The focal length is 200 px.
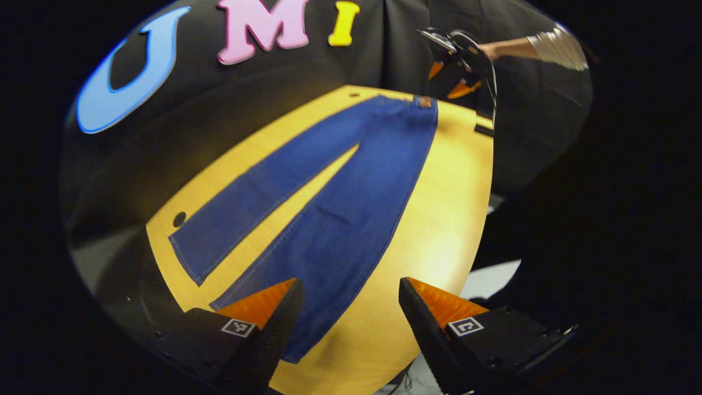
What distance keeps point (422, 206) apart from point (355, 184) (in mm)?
154

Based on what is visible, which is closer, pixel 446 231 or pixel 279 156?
pixel 446 231

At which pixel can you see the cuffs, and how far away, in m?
(194, 261), 0.317 m

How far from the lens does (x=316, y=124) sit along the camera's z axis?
0.63 metres

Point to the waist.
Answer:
(409, 102)

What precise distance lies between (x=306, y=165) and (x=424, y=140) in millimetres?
342

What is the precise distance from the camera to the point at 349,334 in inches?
8.92

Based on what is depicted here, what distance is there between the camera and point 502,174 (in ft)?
2.97

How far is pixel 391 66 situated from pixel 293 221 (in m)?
1.14

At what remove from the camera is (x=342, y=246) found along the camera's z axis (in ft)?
1.10

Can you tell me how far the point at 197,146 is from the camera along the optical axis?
1.439 feet

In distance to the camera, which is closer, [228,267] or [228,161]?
[228,267]

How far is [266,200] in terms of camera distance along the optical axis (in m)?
0.43

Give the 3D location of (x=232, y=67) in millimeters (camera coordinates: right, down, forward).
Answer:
(-323, -392, 348)

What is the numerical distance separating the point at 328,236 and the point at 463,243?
0.25m

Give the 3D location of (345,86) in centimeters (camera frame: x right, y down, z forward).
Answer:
(-3.4, -64.8, 88.3)

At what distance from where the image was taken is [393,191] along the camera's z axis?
0.41 metres

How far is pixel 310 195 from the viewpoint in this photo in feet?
1.40

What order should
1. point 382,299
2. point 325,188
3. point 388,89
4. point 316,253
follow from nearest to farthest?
1. point 382,299
2. point 316,253
3. point 325,188
4. point 388,89

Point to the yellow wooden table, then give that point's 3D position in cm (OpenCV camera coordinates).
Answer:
[443,213], at (18.1, 3.7, 36.4)
